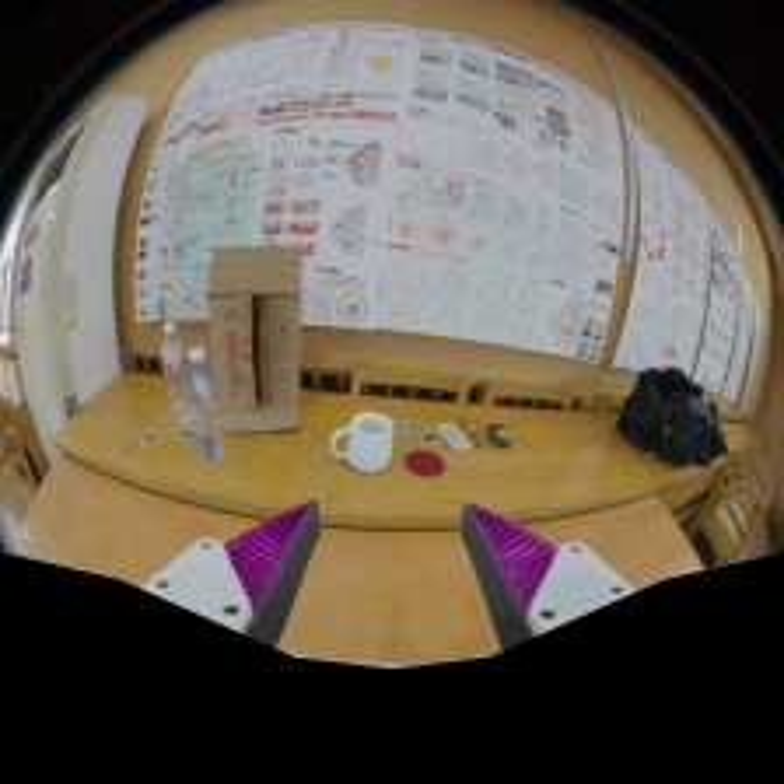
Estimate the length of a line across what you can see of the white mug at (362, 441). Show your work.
Actual span ≈ 11.1 cm
Edges: (362, 414), (362, 470)
Apparent span = 470 - 414 = 56 px
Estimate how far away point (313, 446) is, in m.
0.65
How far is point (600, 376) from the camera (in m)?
1.00
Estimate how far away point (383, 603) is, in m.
0.37
